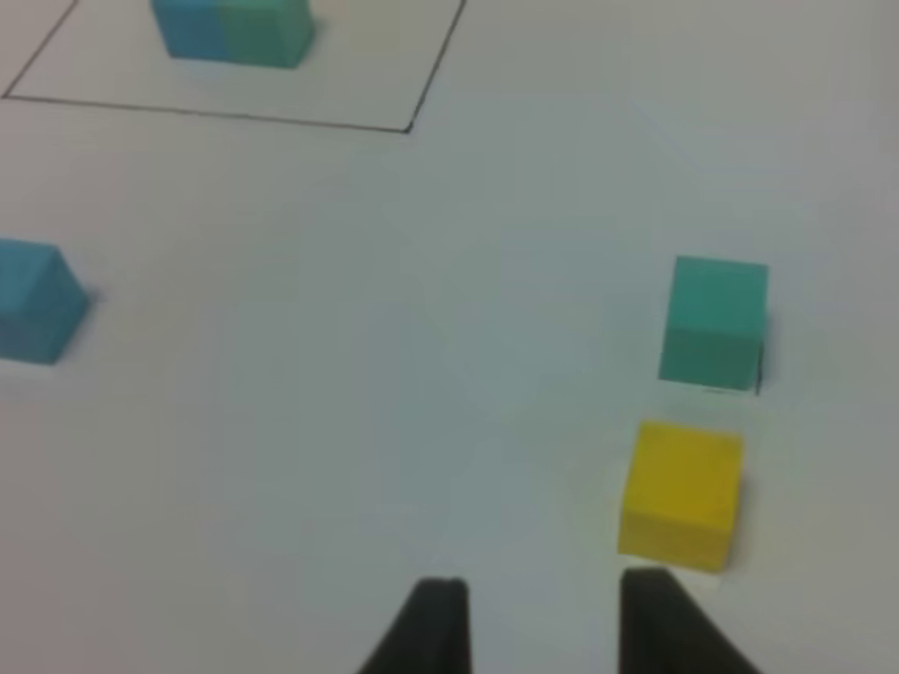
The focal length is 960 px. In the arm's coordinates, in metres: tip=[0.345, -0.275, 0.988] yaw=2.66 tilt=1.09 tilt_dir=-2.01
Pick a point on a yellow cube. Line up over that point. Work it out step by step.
Yellow cube: pixel (680, 496)
Going straight down, the gripper lands: below the picture
Offset right in the picture ≈ 0.056 m
Offset up in the picture ≈ 0.137 m
Picture right, in the arm's axes = (cos(yaw), sin(yaw)) = (cos(2.66), sin(2.66)) = (-0.886, 0.463)
Picture up, in the arm's axes = (-sin(yaw), cos(yaw)) = (-0.463, -0.886)
Move = offset right × picture right + offset up × picture up = 0.056 × (-0.886, 0.463) + 0.137 × (-0.463, -0.886) = (-0.113, -0.095) m
Target = tip + move = (0.345, -0.275) + (-0.113, -0.095) = (0.232, -0.370) m
Length of the move = √((-0.113)² + (-0.095)²) = 0.148 m
Already lined up (within 0.02 m)? 0.148 ≥ 0.02, so no
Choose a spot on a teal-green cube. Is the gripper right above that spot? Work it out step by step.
Teal-green cube: pixel (715, 329)
Going straight down, the gripper lands: below the picture
Offset right in the picture ≈ 0.080 m
Offset up in the picture ≈ 0.214 m
Picture right, in the arm's axes = (cos(yaw), sin(yaw)) = (cos(2.66), sin(2.66)) = (-0.886, 0.463)
Picture up, in the arm's axes = (-sin(yaw), cos(yaw)) = (-0.463, -0.886)
Move = offset right × picture right + offset up × picture up = 0.080 × (-0.886, 0.463) + 0.214 × (-0.463, -0.886) = (-0.170, -0.153) m
Target = tip + move = (0.345, -0.275) + (-0.170, -0.153) = (0.175, -0.428) m
Length of the move = √((-0.170)² + (-0.153)²) = 0.229 m
Lined up (within 0.02 m)? 0.229 ≥ 0.02, so no
